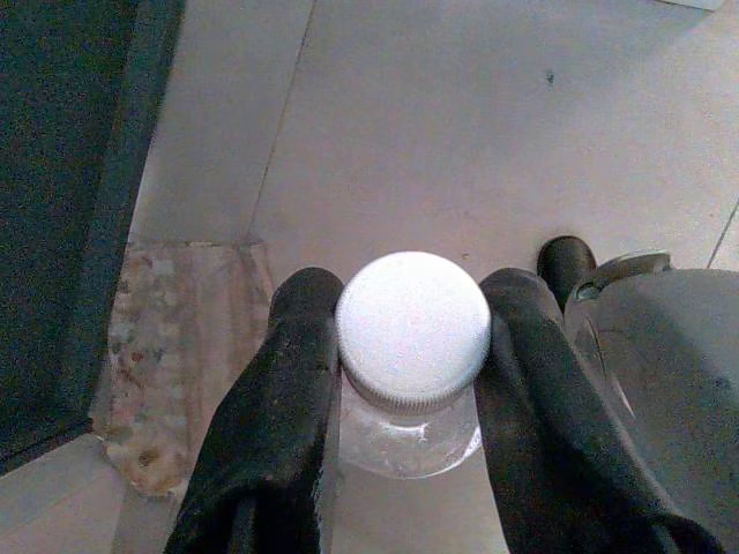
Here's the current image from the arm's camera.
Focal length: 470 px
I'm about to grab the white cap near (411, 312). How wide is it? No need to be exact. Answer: Close to 0.03 m.
